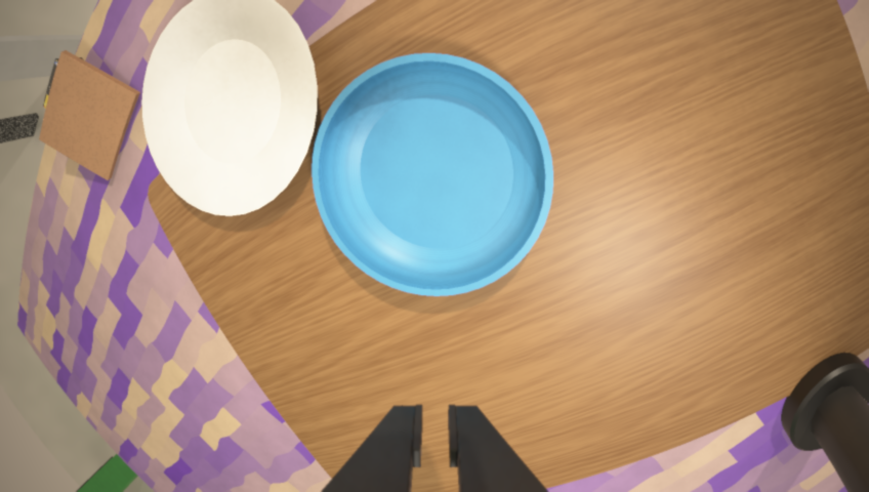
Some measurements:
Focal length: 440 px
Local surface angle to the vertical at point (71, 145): 65°
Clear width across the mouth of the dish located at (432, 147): 12.9 cm
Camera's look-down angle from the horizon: 68°
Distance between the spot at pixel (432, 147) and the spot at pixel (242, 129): 13.4 cm
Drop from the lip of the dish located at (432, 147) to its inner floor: 2.2 cm
